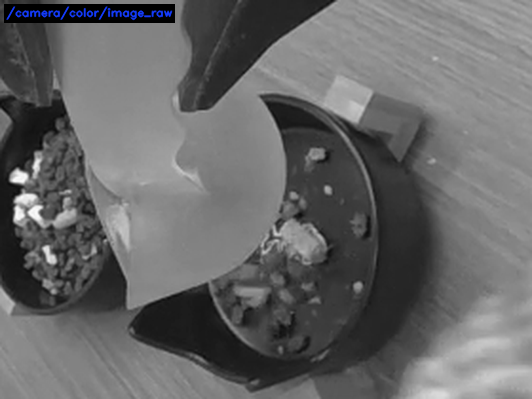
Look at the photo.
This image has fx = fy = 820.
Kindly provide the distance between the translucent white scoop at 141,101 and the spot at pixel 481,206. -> The vector from the translucent white scoop at 141,101 to the spot at pixel 481,206 has a length of 25.0 centimeters.
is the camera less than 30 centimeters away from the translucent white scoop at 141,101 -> Yes
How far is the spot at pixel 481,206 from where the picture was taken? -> Looking through the camera, the spot at pixel 481,206 is about 36.4 centimeters away.
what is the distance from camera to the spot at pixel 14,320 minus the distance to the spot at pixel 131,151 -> Relative to the camera, the spot at pixel 14,320 is deeper than the spot at pixel 131,151 by 39.9 centimeters.
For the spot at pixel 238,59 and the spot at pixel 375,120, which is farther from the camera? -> Looking at the spot at pixel 238,59 and the spot at pixel 375,120, the one further back is the spot at pixel 375,120.
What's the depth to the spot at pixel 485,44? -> Along the camera's viewing axis, the spot at pixel 485,44 is 37.0 centimeters out.
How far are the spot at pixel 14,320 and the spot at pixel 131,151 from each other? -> The spot at pixel 14,320 and the spot at pixel 131,151 sit about 43.6 centimeters from each other.
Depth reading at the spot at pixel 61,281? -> Measured from the camera, the spot at pixel 61,281 is 48.1 centimeters away.
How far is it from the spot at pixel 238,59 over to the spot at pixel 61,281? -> The real-world distance between the spot at pixel 238,59 and the spot at pixel 61,281 is approximately 39.0 centimeters.
